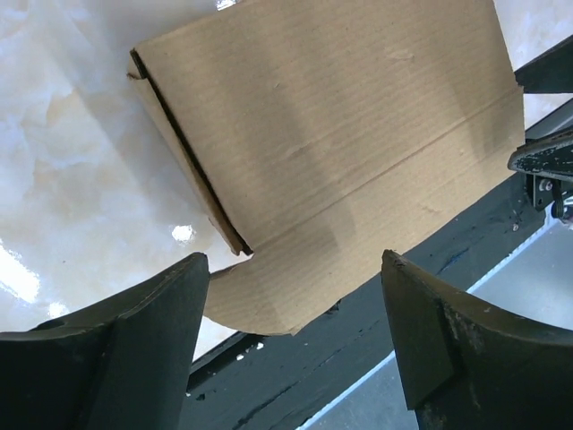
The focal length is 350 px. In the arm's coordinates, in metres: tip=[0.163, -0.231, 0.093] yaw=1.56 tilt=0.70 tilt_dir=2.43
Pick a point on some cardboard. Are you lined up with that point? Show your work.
Cardboard: at (335, 127)
Spot straight below the gripper: (285, 253)
Offset right in the image ≈ 0.028 m
Offset up in the image ≈ 0.052 m
Image right, in the arm's axes = (cos(yaw), sin(yaw)) = (cos(1.56), sin(1.56)) = (0.011, 1.000)
Image up, in the arm's axes = (-sin(yaw), cos(yaw)) = (-1.000, 0.011)
Move = offset right * image right + offset up * image up = 0.028 * (0.011, 1.000) + 0.052 * (-1.000, 0.011) = (-0.052, 0.029) m
New position = tip + move = (0.163, -0.231) + (-0.052, 0.029) = (0.111, -0.202) m
Distance to move = sqrt((-0.052)^2 + 0.029^2) = 0.060 m
Lined up (within 0.02 m)? 0.060 >= 0.02, so no
